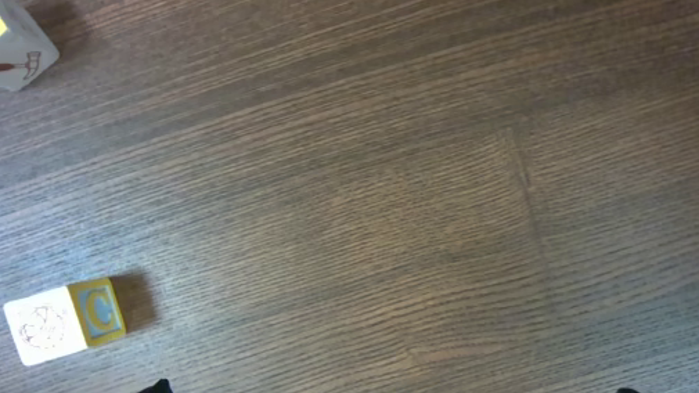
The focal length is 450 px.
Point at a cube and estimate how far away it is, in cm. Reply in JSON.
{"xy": [65, 320], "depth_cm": 19.4}
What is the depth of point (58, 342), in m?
0.195
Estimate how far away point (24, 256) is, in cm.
22.4
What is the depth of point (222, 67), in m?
0.220
